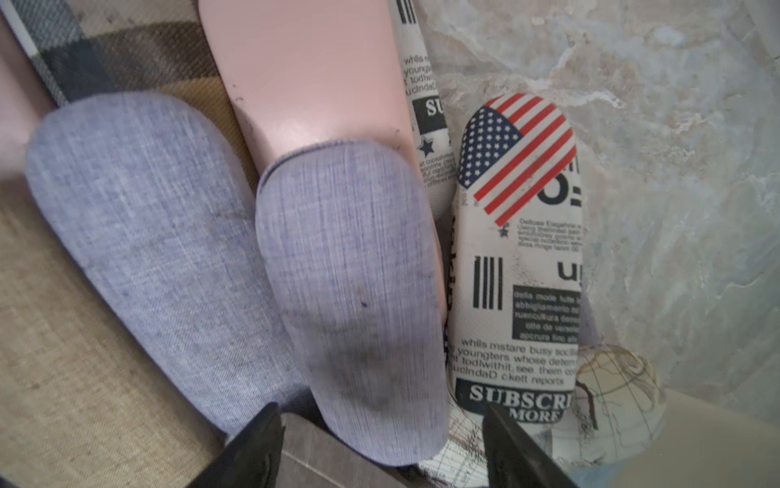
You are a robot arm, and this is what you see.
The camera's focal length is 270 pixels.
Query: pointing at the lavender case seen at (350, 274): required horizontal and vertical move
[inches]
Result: Left: 0.4 inches, up: 1.7 inches
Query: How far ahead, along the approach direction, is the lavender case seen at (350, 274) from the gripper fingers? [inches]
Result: Around 0.6 inches
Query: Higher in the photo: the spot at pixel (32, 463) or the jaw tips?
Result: The jaw tips
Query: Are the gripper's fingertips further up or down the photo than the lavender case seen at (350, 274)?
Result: Down
